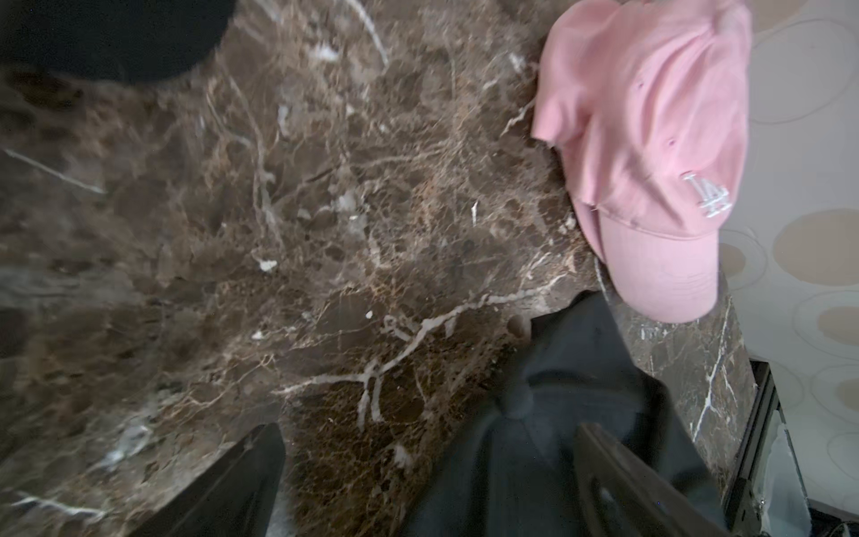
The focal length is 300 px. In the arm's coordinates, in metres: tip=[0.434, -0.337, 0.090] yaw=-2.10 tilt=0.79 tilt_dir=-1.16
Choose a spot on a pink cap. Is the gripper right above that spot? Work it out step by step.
Pink cap: pixel (642, 105)
Going straight down, the gripper lands at: (353, 388)
Gap right in the picture ≈ 0.175 m
Gap up in the picture ≈ 0.170 m
Picture right, in the arm's axes = (cos(yaw), sin(yaw)) = (cos(-2.10), sin(-2.10)) = (-0.505, -0.863)
Picture up, in the arm's axes = (-sin(yaw), cos(yaw)) = (0.863, -0.505)
Move = gap right × picture right + gap up × picture up = 0.175 × (-0.505, -0.863) + 0.170 × (0.863, -0.505) = (0.058, -0.237) m
New position = tip + move = (0.434, -0.337) + (0.058, -0.237) = (0.492, -0.574) m
Distance to move = √(0.058² + (-0.237)²) = 0.244 m
Lined up (within 0.02 m)? 0.244 ≥ 0.02, so no
